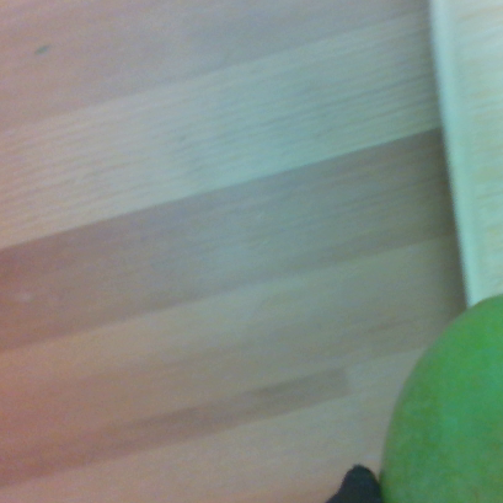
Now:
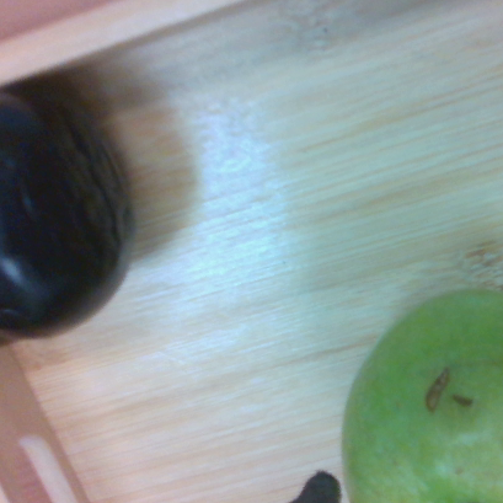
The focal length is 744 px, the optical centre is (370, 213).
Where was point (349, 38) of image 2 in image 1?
out of view
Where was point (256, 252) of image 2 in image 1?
out of view
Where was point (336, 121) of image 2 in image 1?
out of view
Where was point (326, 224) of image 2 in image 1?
out of view
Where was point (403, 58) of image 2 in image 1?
out of view
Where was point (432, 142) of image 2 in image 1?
out of view
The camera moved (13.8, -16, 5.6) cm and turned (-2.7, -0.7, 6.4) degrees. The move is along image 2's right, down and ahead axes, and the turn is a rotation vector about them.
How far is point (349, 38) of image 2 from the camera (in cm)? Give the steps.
Match in image 1: out of view, so can't triangulate
Depth by eye: about 16.7 cm
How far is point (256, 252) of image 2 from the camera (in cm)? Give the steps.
Match in image 1: out of view, so can't triangulate
Depth by eye: about 18.5 cm
